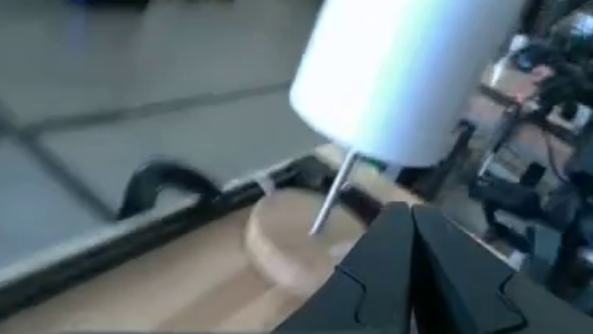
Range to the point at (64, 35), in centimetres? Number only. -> 276.3
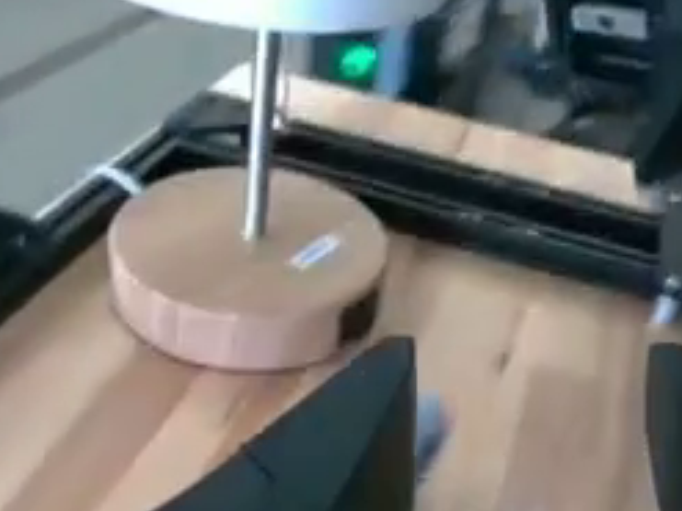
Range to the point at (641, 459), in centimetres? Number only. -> 39.8
